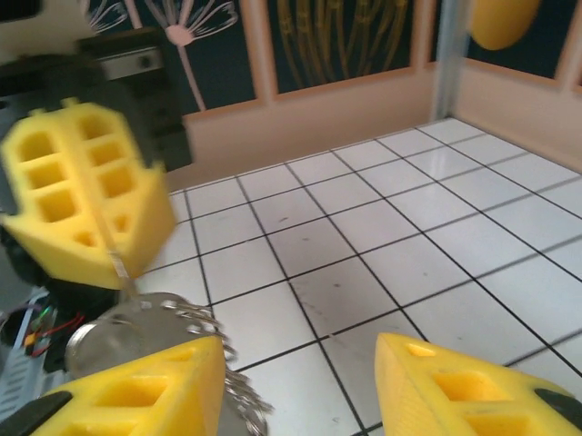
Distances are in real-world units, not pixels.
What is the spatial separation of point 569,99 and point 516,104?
0.10 m

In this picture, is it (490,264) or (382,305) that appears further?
(490,264)

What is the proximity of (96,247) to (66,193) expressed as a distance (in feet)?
0.07

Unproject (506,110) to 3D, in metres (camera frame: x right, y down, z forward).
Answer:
(0.431, -0.222, 0.710)

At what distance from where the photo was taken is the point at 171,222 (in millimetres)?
139

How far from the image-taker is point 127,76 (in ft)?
0.52

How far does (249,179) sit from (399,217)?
29.0 cm

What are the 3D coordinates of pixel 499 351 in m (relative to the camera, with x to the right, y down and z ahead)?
(0.203, 0.126, 0.346)

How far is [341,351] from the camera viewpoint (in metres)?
0.37

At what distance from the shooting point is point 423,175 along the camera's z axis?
0.62 metres

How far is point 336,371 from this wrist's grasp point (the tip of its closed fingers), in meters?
0.28

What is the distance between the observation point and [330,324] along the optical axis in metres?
0.39

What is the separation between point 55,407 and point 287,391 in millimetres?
309

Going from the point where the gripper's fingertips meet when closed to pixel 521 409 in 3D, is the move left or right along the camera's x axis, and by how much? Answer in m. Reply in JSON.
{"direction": "right", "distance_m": 0.035}

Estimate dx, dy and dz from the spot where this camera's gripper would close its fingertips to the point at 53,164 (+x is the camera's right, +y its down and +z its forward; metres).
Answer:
(-0.081, -0.053, 0.025)

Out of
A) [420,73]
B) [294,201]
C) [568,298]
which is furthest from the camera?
[420,73]

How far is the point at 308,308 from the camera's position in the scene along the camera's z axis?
1.365 feet

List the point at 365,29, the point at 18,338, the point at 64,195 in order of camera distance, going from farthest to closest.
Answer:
the point at 365,29
the point at 18,338
the point at 64,195

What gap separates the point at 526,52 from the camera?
636 millimetres

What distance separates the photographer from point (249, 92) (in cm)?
69.8

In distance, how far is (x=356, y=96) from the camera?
30.51 inches

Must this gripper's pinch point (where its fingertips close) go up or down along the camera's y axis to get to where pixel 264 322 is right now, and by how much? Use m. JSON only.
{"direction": "down", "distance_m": 0.079}

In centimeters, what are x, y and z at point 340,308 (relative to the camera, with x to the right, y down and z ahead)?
(5.7, 9.9, 41.1)

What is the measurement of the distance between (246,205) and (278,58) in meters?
0.30

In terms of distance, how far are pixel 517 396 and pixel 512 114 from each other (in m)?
0.79

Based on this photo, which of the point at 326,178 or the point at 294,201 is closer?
the point at 294,201

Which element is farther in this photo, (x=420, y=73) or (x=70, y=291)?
(x=420, y=73)
